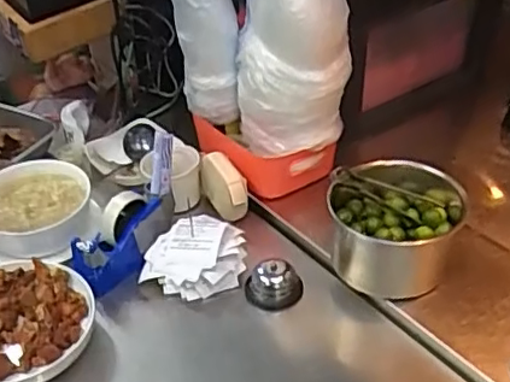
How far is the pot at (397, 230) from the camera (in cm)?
92.2
